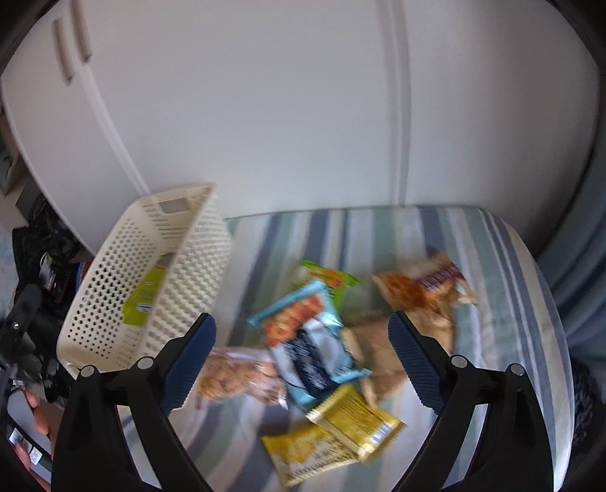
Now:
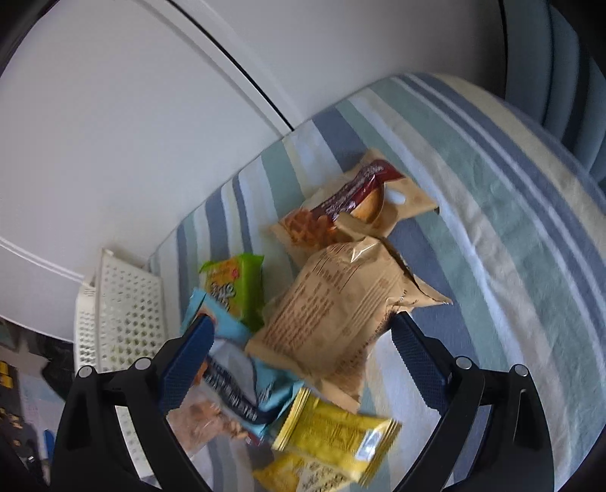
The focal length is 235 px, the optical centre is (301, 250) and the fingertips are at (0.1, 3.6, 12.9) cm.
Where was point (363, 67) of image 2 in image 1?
[466, 192]
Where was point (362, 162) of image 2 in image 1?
[440, 259]
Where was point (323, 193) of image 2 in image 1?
[419, 270]
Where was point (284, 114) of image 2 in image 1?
[406, 192]
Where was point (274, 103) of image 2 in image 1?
[407, 181]
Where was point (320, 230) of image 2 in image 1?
[416, 295]
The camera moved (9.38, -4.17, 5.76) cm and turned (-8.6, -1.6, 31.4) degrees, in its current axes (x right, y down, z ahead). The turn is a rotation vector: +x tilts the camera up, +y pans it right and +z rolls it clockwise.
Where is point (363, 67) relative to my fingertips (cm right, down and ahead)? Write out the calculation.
Match in image 1: (466, 192)
Lens distortion: too large to triangulate
Estimated depth ≈ 19.1 cm
Right of the camera ≈ 6.7 cm
Down from the camera ≈ -19.9 cm
Offset = (right, down, depth) − fingertips = (6.7, -19.9, 19.1) − (0.1, 3.6, 12.9) = (6.6, -23.5, 6.2) cm
Would closing now pinch that exact spot? no
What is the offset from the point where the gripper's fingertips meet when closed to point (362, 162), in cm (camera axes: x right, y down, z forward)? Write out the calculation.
Match in image 1: (440, 259)
Lens distortion: too large to triangulate
Estimated depth ≈ 14.1 cm
Right of the camera ≈ 3.9 cm
Down from the camera ≈ -5.6 cm
Offset = (right, down, depth) − fingertips = (3.9, -5.6, 14.1) − (0.1, 3.6, 12.9) = (3.8, -9.2, 1.2) cm
Would closing now pinch that exact spot? no
